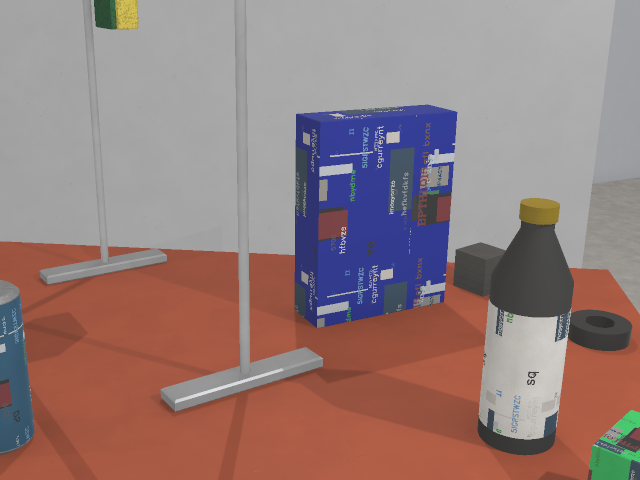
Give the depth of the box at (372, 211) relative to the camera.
0.88 m.
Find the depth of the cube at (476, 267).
0.99 m.
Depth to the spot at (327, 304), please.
0.89 m.
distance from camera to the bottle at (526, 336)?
0.63 m.
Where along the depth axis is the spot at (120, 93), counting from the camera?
1.26 m.
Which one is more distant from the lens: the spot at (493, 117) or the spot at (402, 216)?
The spot at (493, 117).
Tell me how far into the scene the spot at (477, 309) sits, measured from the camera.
0.95 m.
